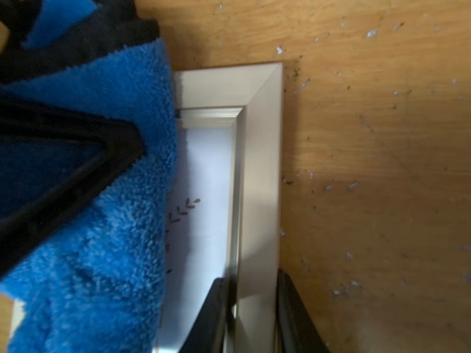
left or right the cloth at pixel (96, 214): left
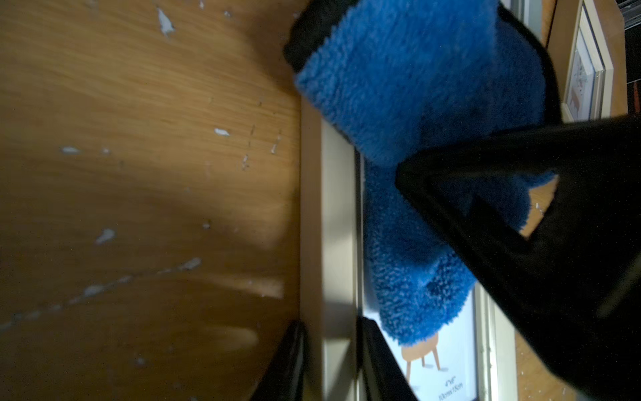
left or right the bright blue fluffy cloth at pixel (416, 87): right
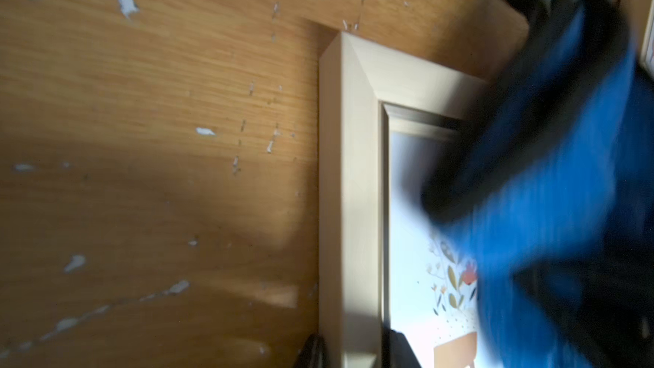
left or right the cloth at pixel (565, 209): right
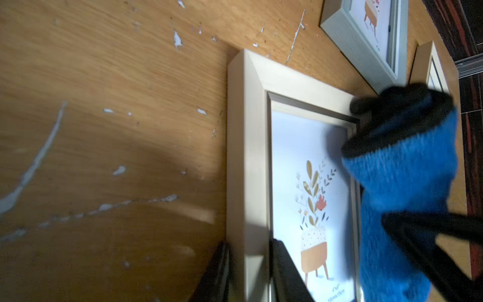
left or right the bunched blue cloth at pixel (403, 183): right
